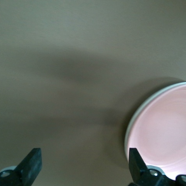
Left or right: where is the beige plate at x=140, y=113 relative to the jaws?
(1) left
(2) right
(2)
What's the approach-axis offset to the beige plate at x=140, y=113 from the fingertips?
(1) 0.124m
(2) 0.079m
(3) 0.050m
(2)
